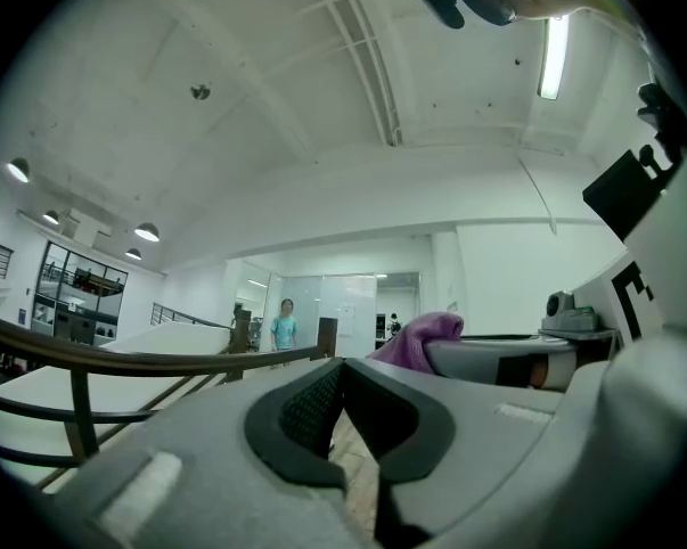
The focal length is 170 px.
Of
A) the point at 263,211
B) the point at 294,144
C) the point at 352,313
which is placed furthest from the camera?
the point at 352,313

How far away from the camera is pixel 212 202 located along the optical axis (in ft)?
10.375

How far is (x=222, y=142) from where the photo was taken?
196.4cm

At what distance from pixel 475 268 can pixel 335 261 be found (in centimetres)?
299.1

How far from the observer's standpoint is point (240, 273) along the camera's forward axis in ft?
10.462

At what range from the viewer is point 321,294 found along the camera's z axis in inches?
150.88

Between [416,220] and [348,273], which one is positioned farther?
[348,273]

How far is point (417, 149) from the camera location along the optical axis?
1656 mm

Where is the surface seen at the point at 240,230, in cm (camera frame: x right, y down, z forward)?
(-166.6, -71.5, 250.2)

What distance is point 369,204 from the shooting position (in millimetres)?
1665

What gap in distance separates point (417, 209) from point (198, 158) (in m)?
3.594

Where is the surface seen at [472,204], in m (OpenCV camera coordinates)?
(1.141, -0.617, 1.261)

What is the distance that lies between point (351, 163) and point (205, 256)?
313.3cm

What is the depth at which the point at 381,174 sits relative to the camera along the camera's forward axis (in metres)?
1.734

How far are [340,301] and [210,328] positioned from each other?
2442 millimetres

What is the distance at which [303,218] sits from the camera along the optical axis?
198.2 centimetres

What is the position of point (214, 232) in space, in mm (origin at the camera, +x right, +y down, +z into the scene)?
(-2598, -841, 2937)

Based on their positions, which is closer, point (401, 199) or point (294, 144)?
point (401, 199)

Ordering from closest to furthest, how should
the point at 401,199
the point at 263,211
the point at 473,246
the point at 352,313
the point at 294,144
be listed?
the point at 473,246
the point at 401,199
the point at 294,144
the point at 263,211
the point at 352,313

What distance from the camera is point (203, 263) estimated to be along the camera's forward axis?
3150 millimetres

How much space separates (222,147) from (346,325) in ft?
12.894

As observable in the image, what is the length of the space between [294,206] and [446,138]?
6.738 feet

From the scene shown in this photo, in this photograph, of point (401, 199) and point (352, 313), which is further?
point (352, 313)
